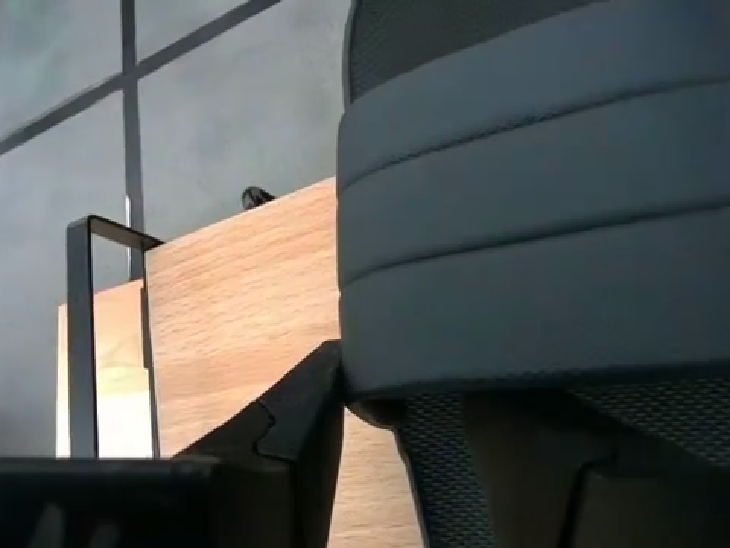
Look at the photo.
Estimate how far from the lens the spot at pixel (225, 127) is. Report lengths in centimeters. 148.8 cm
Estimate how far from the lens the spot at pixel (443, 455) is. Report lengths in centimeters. 11.2 cm
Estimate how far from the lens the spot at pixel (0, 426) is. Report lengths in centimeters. 155.6 cm
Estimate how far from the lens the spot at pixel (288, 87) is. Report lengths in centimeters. 143.8 cm
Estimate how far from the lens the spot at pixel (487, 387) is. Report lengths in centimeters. 8.1 cm
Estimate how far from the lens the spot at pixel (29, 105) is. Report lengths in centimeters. 186.9 cm
